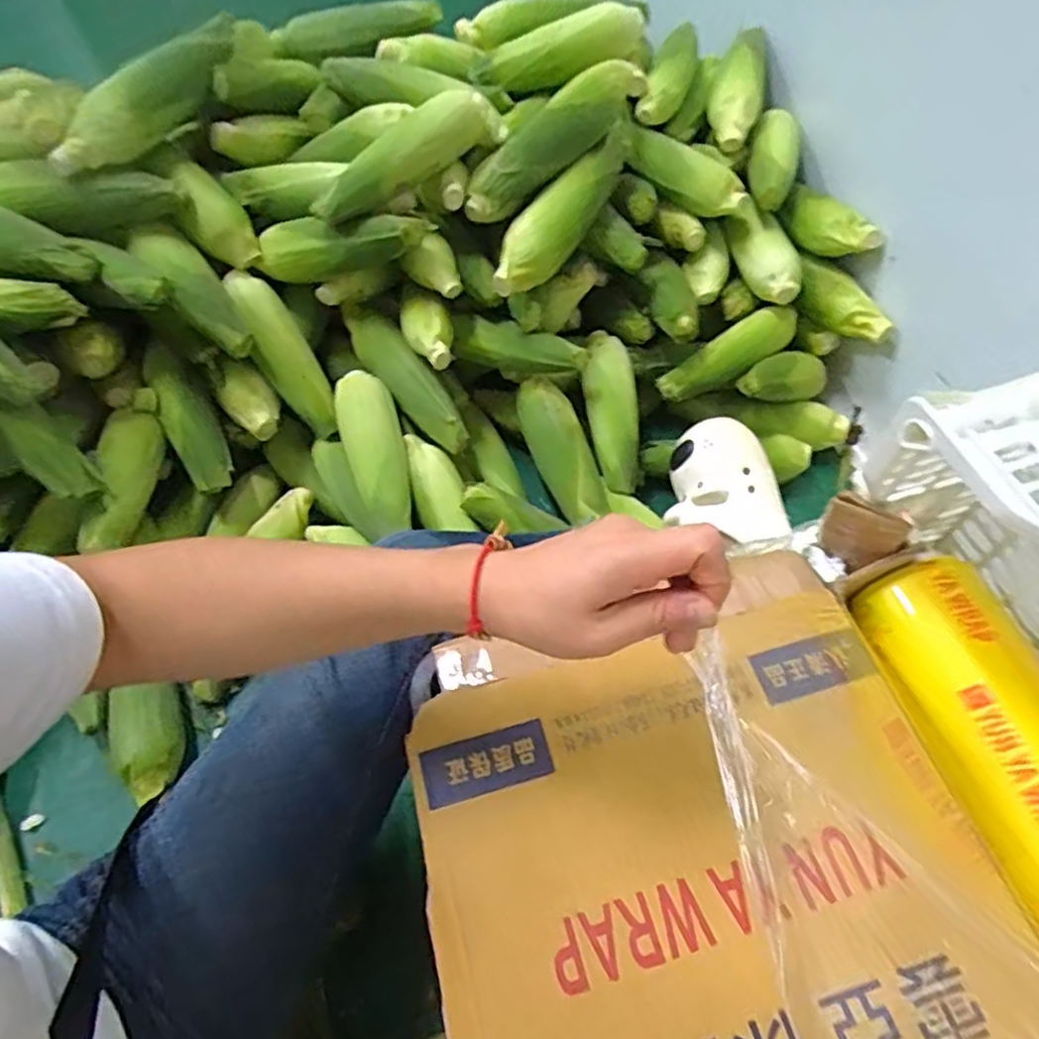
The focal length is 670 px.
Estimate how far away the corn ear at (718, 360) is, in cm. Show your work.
Edge pixels: (664, 399), (796, 311)
Real size: about 20.3 cm
Size in pixels = sqrt((796 - 664)^2 + (399 - 311)^2) = 159 px
Depth = focal length * real size / size in pixels = 670 * 20.3 / 159 = 85.5 cm
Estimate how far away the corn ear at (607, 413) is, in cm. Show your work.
Edge pixels: (600, 331), (624, 494)
Real size: about 21.1 cm
Size in pixels = sqrt((624 - 600)^2 + (494 - 331)^2) = 165 px
Depth = focal length * real size / size in pixels = 670 * 21.1 / 165 = 85.7 cm
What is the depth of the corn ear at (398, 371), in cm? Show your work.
Edge pixels: (348, 308), (463, 450)
Real size: about 22.1 cm
Size in pixels = sqrt((463 - 348)^2 + (450 - 308)^2) = 183 px
Depth = focal length * real size / size in pixels = 670 * 22.1 / 183 = 80.9 cm
